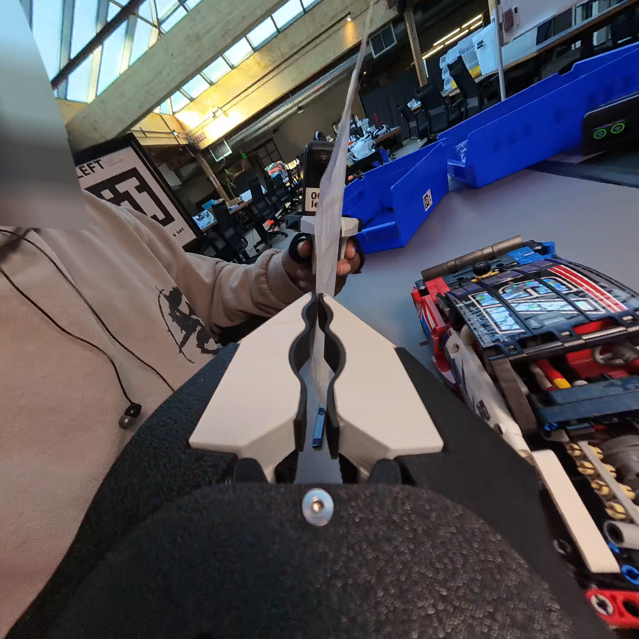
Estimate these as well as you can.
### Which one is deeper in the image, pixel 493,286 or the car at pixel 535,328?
pixel 493,286

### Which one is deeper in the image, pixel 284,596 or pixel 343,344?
pixel 343,344

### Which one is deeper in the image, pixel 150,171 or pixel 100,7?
pixel 100,7

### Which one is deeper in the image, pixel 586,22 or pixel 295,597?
pixel 586,22

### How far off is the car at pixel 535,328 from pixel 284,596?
15.7cm

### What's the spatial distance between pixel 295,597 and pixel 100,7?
707.7cm

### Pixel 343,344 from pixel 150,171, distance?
88.9cm

